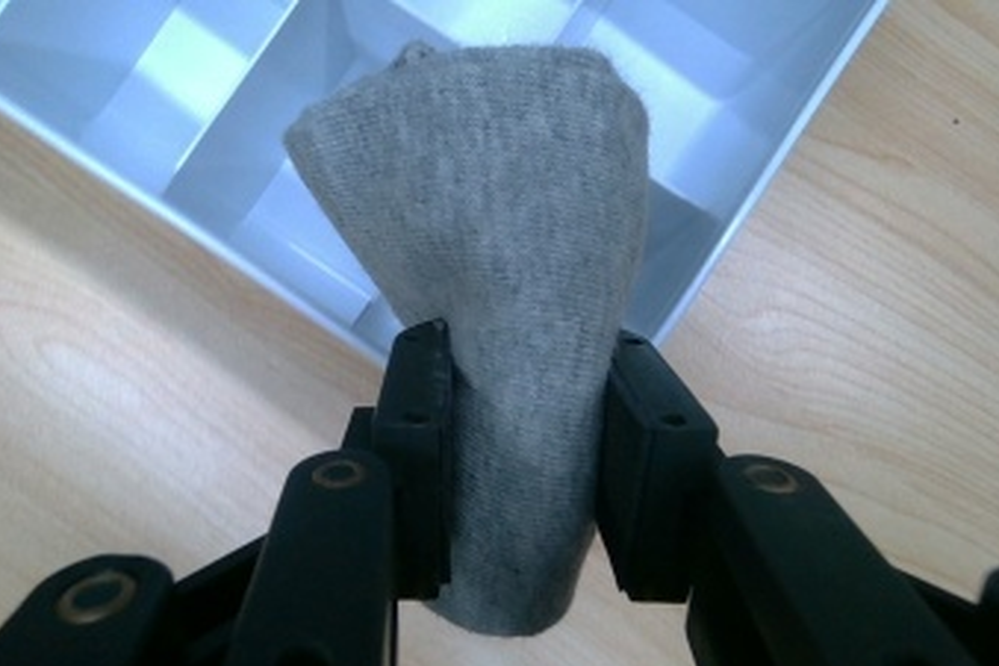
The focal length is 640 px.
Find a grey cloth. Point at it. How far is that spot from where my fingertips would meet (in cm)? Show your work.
Where the fingertips would meet: pixel (515, 390), depth: about 11.2 cm
Grey cloth: pixel (472, 154), depth: about 8.1 cm
Forward = object depth - fingertip depth = 8.1 - 11.2 = -3.1 cm
Right of the fingertips: about -0.8 cm
Down from the fingertips: about -3.2 cm
Distance = sqrt(forward^2 + right^2 + down^2) = sqrt((-3.1)^2 + (-0.8)^2 + (-3.2)^2) = 4.5 cm
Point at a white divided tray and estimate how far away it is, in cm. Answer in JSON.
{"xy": [163, 86], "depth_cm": 21.9}
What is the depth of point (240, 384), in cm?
22.0
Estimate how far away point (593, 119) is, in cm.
7.9
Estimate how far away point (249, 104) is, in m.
0.177
